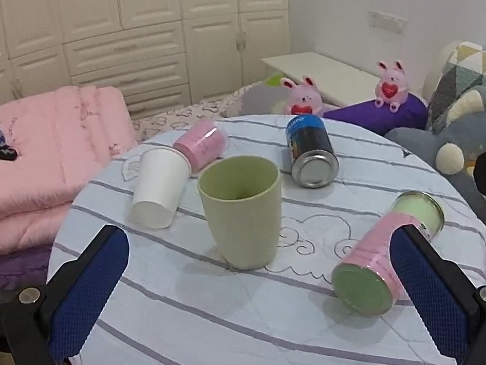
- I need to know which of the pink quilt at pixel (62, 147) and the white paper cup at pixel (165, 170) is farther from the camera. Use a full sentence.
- Ranking the pink quilt at pixel (62, 147) and the white paper cup at pixel (165, 170) by depth, the farther comes out as the pink quilt.
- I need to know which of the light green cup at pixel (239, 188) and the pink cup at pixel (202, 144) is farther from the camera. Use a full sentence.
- Ranking the light green cup at pixel (239, 188) and the pink cup at pixel (202, 144) by depth, the farther comes out as the pink cup.
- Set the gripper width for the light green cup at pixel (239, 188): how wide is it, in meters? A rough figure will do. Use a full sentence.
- The breadth of the light green cup at pixel (239, 188) is about 0.07m.
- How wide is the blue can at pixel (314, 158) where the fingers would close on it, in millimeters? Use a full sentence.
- A grasp on the blue can at pixel (314, 158) requires a jaw opening of about 56mm.
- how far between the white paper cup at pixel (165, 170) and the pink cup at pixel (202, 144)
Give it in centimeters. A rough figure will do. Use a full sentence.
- The estimated distance from the pink cup at pixel (202, 144) to the white paper cup at pixel (165, 170) is 9cm.
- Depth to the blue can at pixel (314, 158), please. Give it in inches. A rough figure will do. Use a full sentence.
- The depth of the blue can at pixel (314, 158) is 16in.
